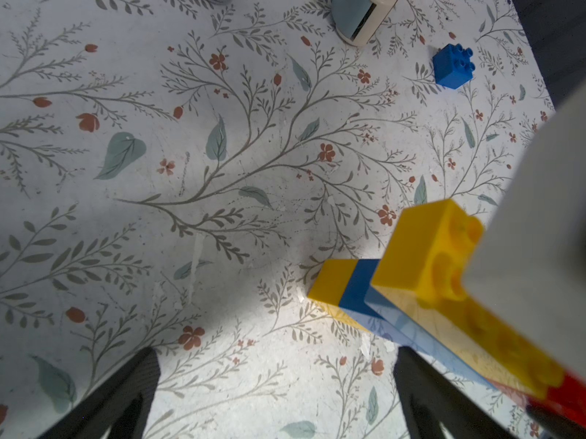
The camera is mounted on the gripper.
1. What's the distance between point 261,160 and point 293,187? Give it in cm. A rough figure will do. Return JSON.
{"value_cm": 3}
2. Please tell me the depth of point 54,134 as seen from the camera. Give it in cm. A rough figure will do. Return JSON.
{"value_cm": 13}
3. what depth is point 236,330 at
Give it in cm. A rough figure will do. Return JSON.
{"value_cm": 16}
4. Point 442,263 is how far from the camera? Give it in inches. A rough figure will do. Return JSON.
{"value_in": 3}
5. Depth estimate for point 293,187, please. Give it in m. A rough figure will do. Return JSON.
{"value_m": 0.19}
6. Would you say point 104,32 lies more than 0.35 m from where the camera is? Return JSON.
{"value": false}
